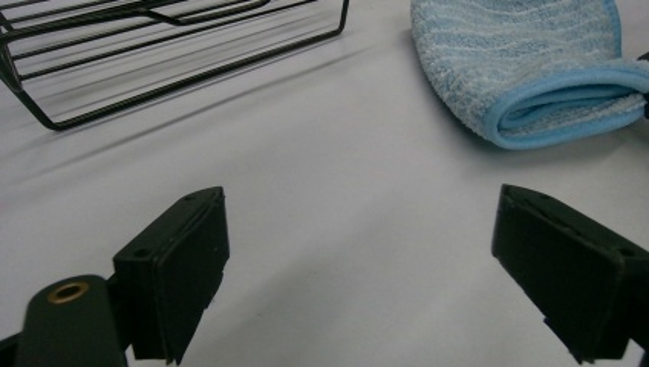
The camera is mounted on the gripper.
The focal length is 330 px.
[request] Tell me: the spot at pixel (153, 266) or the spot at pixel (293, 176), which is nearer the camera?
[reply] spot at pixel (153, 266)
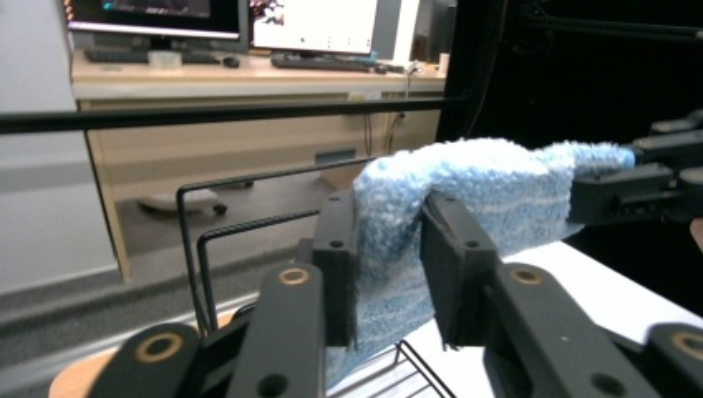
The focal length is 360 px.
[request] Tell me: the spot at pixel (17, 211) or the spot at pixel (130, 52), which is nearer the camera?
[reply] spot at pixel (17, 211)
